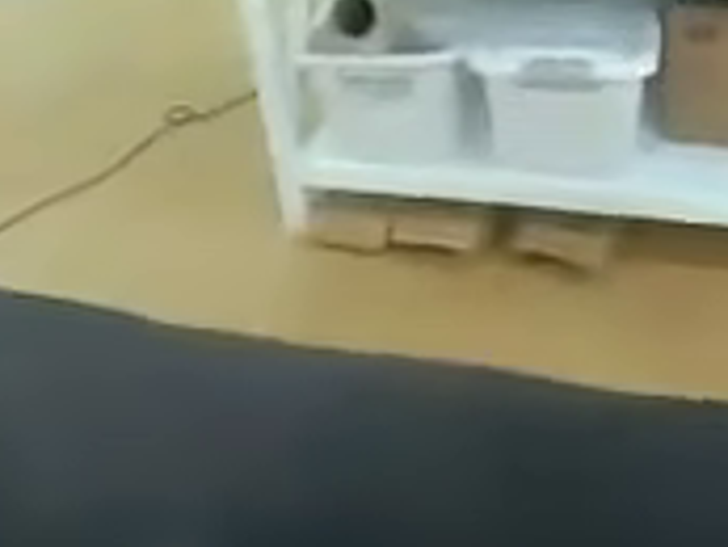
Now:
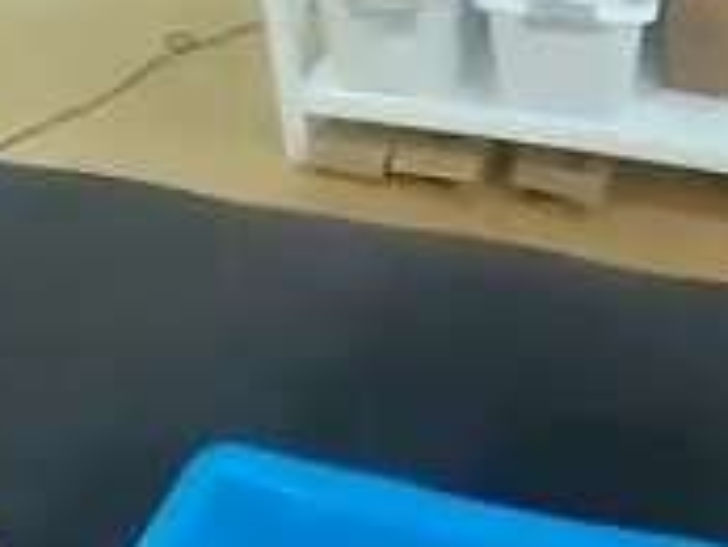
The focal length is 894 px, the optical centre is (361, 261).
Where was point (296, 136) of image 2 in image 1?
[294, 210]
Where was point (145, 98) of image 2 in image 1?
[140, 175]
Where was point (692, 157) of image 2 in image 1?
[700, 213]
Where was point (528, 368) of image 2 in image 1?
[488, 516]
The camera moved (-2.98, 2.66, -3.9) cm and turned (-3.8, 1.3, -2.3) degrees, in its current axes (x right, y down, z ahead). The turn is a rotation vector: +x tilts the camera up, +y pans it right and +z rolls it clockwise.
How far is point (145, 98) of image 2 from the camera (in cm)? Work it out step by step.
Same point in image 1: (140, 175)
Lens distortion: too large to triangulate
Depth ≈ 194.9 cm
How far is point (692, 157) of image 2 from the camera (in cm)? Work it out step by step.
Same point in image 1: (700, 213)
Lens distortion: too large to triangulate
Depth ≈ 140.0 cm
